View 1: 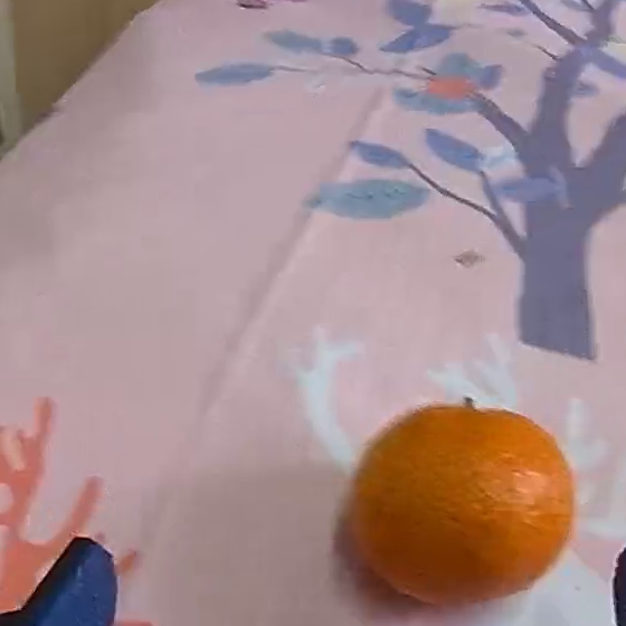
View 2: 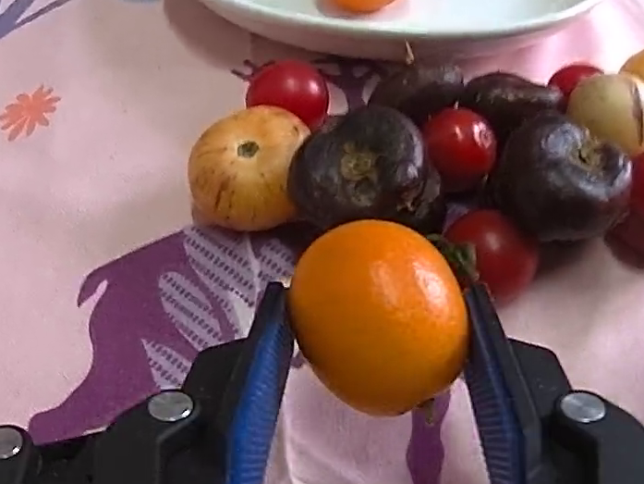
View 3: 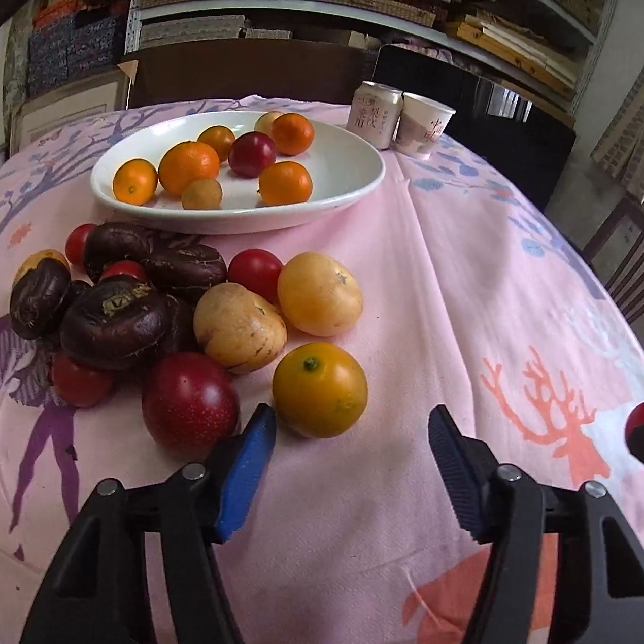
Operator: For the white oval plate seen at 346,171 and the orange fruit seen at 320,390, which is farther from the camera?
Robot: the white oval plate
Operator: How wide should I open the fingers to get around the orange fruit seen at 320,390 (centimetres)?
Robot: 3.6 cm
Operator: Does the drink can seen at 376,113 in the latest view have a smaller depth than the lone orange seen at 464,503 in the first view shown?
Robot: no
